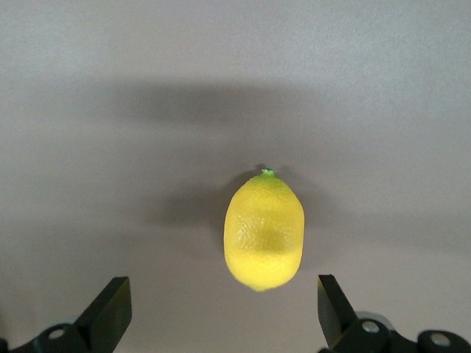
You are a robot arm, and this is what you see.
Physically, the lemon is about 9 cm in length.
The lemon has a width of 6 cm.
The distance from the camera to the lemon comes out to 23 cm.
